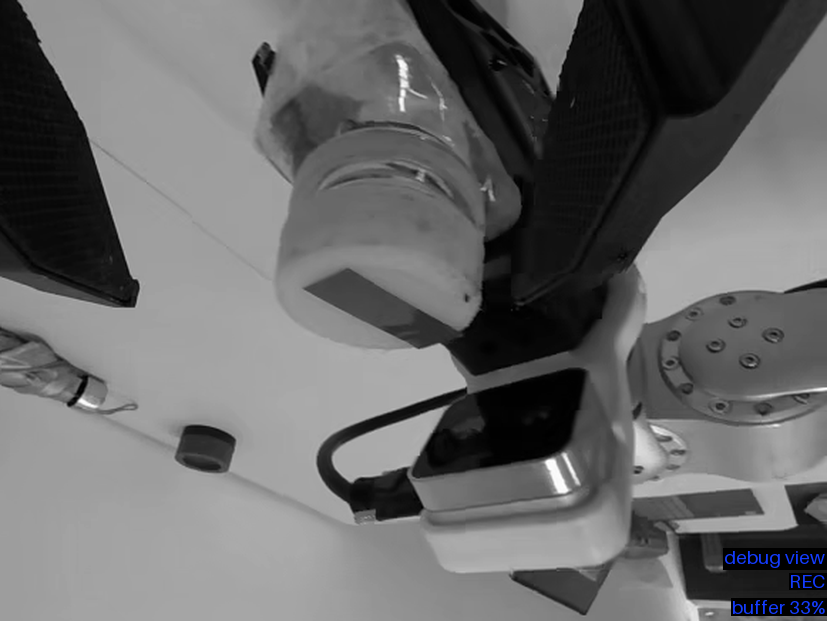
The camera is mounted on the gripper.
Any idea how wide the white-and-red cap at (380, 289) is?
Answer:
3.9 cm, roughly.
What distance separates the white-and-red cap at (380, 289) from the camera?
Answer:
Estimated at 10.6 cm.
